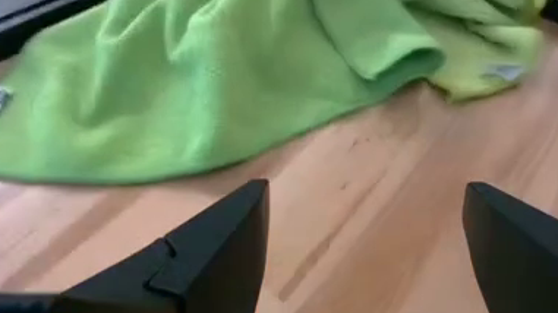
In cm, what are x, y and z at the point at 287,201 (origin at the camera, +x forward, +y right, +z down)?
(22.4, 0.5, 2.1)

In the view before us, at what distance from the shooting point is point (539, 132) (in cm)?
26.0

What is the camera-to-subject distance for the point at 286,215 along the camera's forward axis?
0.22 m

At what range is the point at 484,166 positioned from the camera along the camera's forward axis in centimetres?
24.2

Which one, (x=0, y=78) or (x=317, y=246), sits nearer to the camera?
(x=317, y=246)

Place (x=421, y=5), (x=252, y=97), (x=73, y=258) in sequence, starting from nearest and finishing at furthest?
(x=73, y=258), (x=252, y=97), (x=421, y=5)

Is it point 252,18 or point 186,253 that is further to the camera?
point 252,18

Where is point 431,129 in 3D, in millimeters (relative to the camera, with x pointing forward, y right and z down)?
(258, 86, -15)

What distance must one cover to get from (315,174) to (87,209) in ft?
0.34

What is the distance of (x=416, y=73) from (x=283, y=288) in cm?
15.5

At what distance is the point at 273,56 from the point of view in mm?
279

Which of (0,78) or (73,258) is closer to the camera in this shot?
(73,258)

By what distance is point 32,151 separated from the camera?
234 mm

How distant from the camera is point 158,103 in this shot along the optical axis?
0.851 ft

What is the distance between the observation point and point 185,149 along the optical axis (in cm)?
24.0

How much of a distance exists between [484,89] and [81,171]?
0.737 ft

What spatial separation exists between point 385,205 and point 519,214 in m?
0.14

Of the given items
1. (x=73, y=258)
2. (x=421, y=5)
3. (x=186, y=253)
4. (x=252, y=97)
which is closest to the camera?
(x=186, y=253)

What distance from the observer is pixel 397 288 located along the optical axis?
7.83 inches

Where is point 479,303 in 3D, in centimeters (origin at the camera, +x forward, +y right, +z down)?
(19.6, 8.5, 6.2)

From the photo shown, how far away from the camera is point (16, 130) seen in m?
0.24

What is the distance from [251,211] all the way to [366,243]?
134 mm

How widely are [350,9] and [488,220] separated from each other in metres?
0.23
